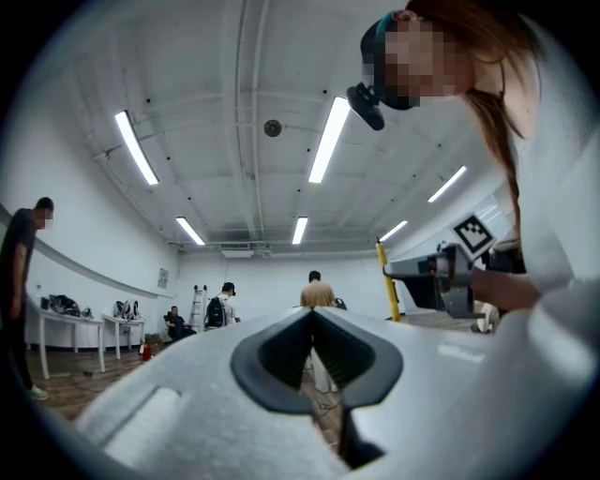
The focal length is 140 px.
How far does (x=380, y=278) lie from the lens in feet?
14.622

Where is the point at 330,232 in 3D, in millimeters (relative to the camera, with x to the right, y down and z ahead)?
(898, -176, 4684)

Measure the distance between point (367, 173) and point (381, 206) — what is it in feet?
5.055

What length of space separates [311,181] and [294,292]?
304.8 cm

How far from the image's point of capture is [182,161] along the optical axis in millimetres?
1727

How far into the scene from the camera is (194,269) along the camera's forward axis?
11.595 feet

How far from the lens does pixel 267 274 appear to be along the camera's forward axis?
3944 millimetres

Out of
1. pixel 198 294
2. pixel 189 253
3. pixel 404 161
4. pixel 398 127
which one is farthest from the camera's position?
pixel 189 253

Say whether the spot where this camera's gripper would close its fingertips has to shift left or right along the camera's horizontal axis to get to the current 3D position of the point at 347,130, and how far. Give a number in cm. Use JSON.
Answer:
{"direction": "right", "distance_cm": 69.4}

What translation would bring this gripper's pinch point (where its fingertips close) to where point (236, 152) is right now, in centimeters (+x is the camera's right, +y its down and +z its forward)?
(-102.4, -135.9, 172.3)

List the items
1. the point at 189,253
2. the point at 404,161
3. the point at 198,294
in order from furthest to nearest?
the point at 189,253 → the point at 198,294 → the point at 404,161

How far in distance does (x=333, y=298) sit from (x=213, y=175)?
2770 millimetres

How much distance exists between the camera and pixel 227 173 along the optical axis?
2208 mm

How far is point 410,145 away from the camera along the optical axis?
6.899ft

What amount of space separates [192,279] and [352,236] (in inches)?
206.43

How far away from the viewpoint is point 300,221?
8.954 feet

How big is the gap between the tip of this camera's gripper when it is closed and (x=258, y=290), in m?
4.036

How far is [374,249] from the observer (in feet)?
14.944

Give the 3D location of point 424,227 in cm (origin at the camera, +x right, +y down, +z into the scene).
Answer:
(366.8, -33.1, 353.4)

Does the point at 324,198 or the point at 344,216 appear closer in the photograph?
the point at 324,198

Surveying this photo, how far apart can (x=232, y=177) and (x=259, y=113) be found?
1.197 metres

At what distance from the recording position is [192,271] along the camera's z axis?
11.474 feet

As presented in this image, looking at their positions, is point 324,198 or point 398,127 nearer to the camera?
point 398,127

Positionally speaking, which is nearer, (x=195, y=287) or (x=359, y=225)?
(x=195, y=287)

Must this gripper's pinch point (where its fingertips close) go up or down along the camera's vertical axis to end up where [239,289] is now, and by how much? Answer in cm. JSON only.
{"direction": "down", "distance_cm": 136.5}

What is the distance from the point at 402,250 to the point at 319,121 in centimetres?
464.5

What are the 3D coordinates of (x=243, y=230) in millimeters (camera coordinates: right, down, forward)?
(-1624, -216, 3618)
